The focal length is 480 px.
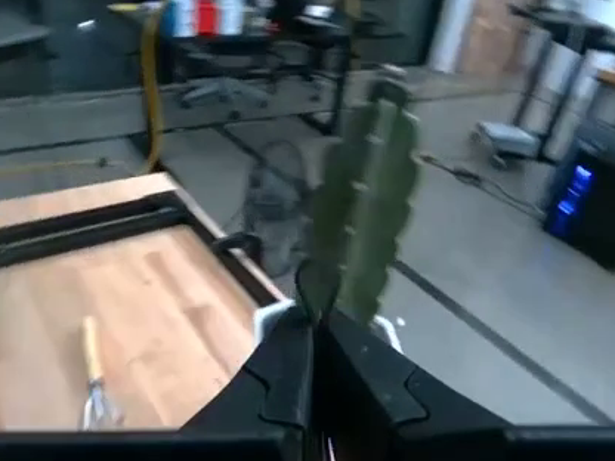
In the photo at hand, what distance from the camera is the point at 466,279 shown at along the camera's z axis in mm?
2221

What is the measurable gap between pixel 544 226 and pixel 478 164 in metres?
0.781

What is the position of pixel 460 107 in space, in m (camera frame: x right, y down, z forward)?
(1.406, -1.140, 4.557)

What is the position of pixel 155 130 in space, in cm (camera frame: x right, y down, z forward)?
(-84.4, -55.4, 262.2)

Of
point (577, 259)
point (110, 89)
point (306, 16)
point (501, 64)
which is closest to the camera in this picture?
point (577, 259)

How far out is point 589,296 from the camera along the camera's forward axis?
2.253 metres

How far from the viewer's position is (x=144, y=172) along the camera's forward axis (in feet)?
8.845

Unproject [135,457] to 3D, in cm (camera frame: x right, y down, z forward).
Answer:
(-1.2, 1.6, 3.3)

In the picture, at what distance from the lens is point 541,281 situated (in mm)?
2300

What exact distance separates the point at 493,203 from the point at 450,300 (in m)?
1.100

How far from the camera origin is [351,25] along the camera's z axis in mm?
2987

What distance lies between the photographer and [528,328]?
6.531ft

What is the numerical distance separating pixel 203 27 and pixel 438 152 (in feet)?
6.352

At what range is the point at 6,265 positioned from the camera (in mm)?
636

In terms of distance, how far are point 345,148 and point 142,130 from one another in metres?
3.145

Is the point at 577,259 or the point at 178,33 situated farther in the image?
the point at 577,259

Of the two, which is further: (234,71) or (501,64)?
(501,64)

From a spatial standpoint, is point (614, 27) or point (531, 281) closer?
point (531, 281)

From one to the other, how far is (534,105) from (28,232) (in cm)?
408.5

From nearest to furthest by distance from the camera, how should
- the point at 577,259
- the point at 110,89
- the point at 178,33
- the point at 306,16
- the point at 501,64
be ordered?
1. the point at 178,33
2. the point at 577,259
3. the point at 306,16
4. the point at 110,89
5. the point at 501,64

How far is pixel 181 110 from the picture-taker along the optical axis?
3.588 metres

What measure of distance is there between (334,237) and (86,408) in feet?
1.109

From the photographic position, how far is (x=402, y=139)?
0.285m
